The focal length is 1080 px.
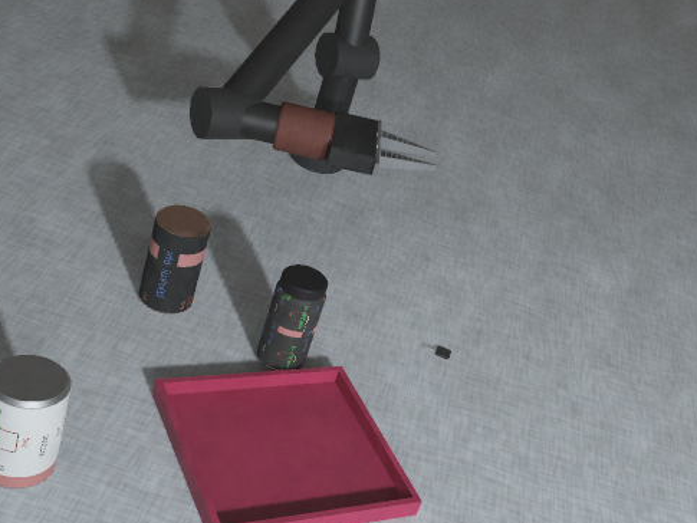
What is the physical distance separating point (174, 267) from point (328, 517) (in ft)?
1.210

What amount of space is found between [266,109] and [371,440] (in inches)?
19.34

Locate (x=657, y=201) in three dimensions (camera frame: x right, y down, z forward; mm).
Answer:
(598, -115, 2045)

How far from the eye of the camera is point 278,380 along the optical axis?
1269mm

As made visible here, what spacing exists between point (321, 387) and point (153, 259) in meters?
0.252

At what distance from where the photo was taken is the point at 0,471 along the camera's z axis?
3.391 feet

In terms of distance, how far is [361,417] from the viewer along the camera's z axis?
125.3 centimetres

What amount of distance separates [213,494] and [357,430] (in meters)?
0.207

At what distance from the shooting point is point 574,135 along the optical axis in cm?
220.7

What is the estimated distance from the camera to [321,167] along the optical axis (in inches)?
68.57

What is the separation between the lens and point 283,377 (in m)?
1.270

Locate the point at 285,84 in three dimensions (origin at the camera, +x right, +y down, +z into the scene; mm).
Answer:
(-117, -330, 2008)

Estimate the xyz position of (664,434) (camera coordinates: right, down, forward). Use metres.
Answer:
(0.420, 0.231, 1.410)

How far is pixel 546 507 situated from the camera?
1228 millimetres

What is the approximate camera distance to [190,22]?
212.5 cm

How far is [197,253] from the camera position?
129.7cm
